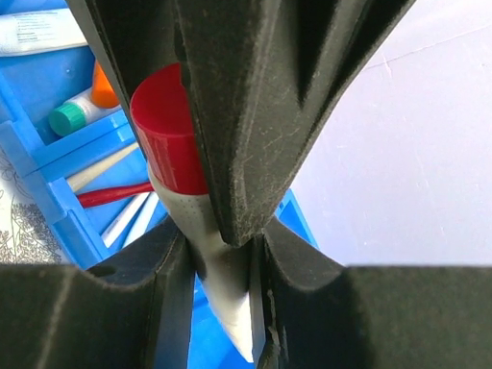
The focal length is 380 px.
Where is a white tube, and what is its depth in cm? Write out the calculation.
Pixel: (23, 34)
Edges: (27, 13), (32, 53)
Size in pixels = sqrt((32 - 27)^2 + (53 - 13)^2) = 40 px
True size ≈ 3.6 cm
Depth = focal length * true size / size in pixels = 380 * 3.6 / 40 = 34.2 cm
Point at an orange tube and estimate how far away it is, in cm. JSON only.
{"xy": [104, 98], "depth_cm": 35.8}
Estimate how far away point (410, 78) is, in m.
0.52
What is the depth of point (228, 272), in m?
0.12
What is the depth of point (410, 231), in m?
0.54
